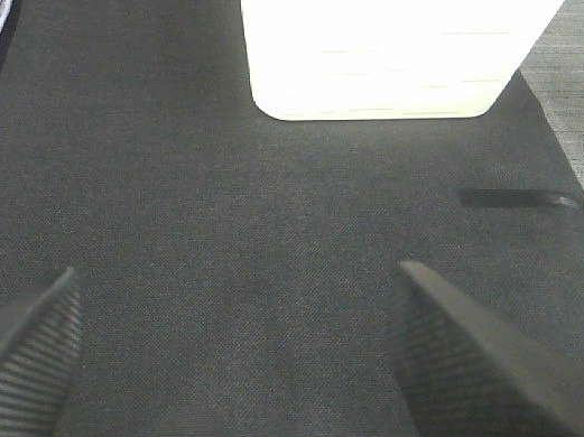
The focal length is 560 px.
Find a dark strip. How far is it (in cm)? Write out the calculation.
Location: (522, 197)
Edge pixels: (458, 196), (583, 201)
Size in pixels = √((583 - 458)² + (201 - 196)²) = 125 px
Actual size ≈ 9.6 cm
Distance from the camera = focal length × actual size / size in pixels = 560 × 9.6 / 125 = 43.0 cm
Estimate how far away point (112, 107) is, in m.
0.490
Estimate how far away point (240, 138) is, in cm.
47.4
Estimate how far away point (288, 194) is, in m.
0.438
